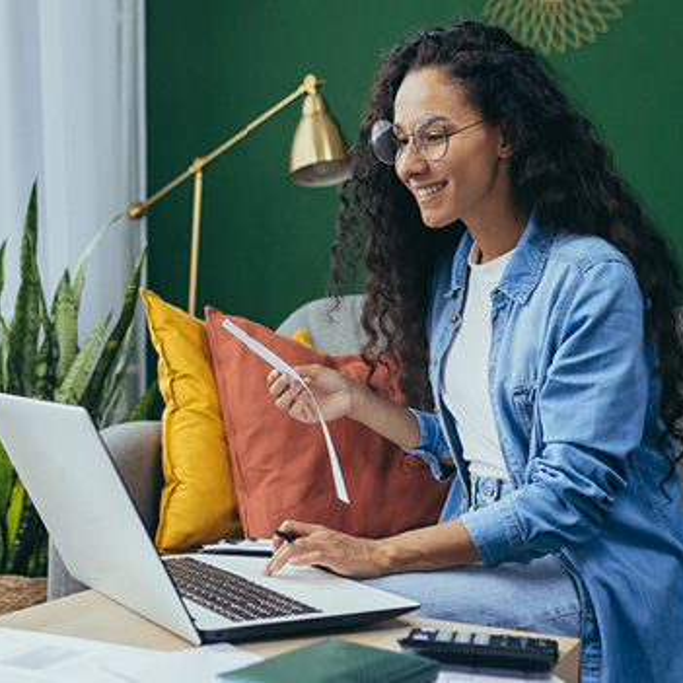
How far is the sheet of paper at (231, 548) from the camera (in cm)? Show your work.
Opposite edges: (202, 545), (273, 547)
Physical span ≈ 8.4 cm
Apparent span = √((273 - 202)² + (547 - 545)²) = 71 px
Focal length ≈ 940 px
Distance from the camera = focal length × physical span / apparent span = 940 × 8.4 / 71 = 111.2 cm
